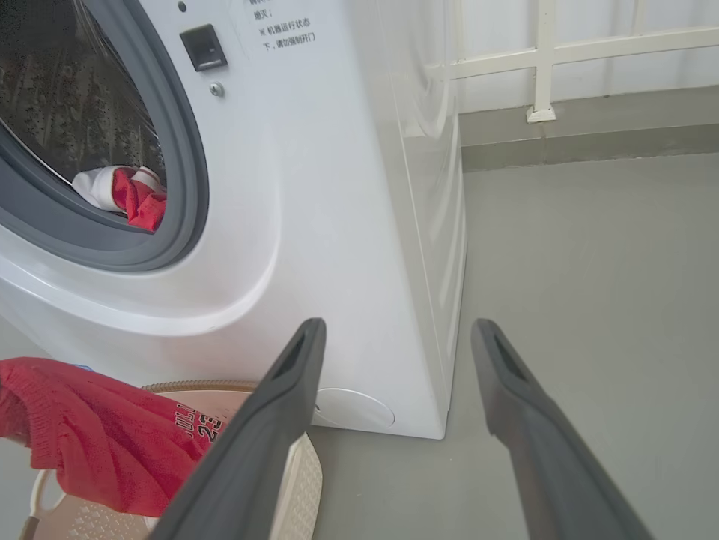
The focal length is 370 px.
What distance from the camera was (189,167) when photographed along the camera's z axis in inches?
10.48

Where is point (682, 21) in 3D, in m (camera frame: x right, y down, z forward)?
(0.715, -0.554, 0.729)

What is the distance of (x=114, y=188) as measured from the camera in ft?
1.338

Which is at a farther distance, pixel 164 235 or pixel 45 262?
pixel 45 262

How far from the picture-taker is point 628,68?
869 mm

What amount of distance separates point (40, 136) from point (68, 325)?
0.731ft

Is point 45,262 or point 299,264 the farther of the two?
point 45,262

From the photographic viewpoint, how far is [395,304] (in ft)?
0.918

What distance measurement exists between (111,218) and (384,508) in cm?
44.2

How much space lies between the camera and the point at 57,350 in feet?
1.735

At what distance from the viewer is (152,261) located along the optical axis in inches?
14.14

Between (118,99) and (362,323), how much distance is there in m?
0.529

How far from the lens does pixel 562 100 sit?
37.83 inches

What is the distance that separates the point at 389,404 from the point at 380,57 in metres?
0.326

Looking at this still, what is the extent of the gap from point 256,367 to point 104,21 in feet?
1.072

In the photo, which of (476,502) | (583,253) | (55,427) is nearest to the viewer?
(55,427)

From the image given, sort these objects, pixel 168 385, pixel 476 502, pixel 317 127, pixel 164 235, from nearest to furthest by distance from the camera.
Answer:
1. pixel 317 127
2. pixel 164 235
3. pixel 476 502
4. pixel 168 385

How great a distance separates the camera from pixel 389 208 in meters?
0.225

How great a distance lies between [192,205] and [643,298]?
61.1 cm

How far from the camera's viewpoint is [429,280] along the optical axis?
31.5 centimetres

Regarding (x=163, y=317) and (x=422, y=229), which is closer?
(x=422, y=229)

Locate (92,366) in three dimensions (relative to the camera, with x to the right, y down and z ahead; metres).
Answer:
(-0.379, 0.138, 0.535)

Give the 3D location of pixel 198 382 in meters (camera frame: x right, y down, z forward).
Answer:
(-0.196, 0.139, 0.458)
